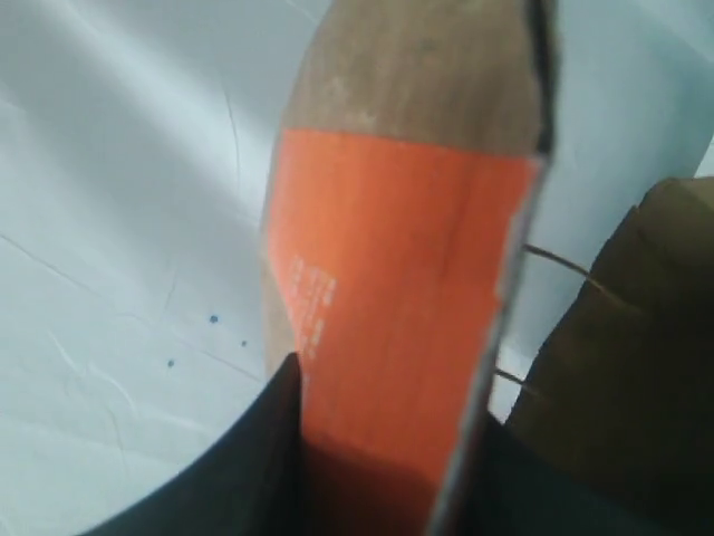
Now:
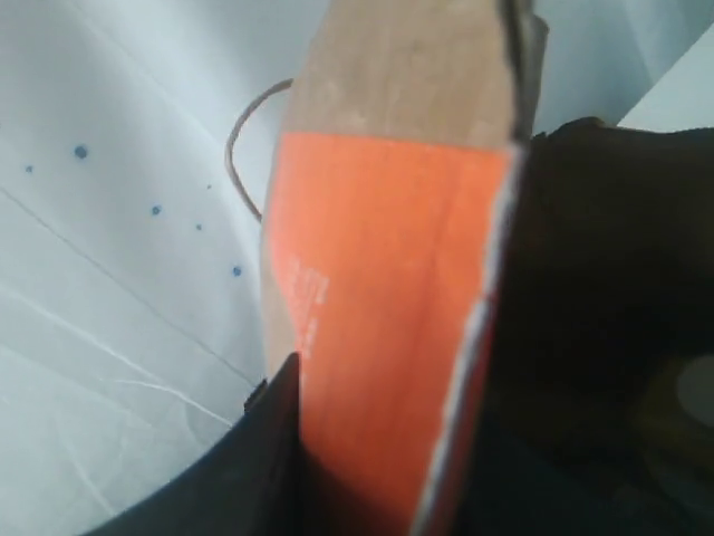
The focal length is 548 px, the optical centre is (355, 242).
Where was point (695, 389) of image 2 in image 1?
out of view
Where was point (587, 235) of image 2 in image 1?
[690, 270]
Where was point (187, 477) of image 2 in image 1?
on the gripper
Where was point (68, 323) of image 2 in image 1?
hidden
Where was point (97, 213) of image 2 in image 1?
hidden
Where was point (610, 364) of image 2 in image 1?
out of view
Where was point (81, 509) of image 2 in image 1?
out of view
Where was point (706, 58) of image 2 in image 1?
out of view
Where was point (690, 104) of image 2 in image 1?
out of view
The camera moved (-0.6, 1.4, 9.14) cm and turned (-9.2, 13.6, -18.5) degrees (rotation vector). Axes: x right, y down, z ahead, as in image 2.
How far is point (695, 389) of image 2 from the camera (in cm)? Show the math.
Match in image 1: out of view, so can't triangulate
Estimated depth ≈ 27.3 cm
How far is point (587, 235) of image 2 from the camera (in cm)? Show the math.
Match in image 1: (690, 270)
Lens distortion: small
Without the rotation = (690, 270) rotated by (9.2, -13.6, 18.5) degrees = (522, 259)
Shift in x = 522 − 587 = -65 px
Pixels from centre = 522 − 355 = 167 px
Depth = (focal length × move right − pixels from centre × move ahead) ÷ shift = (548 × (-0.6) − 167 × 9.14) ÷ (-65) = (-328.8 − 1526.38) ÷ (-65) = -1855.18 ÷ (-65) = 28.5 cm
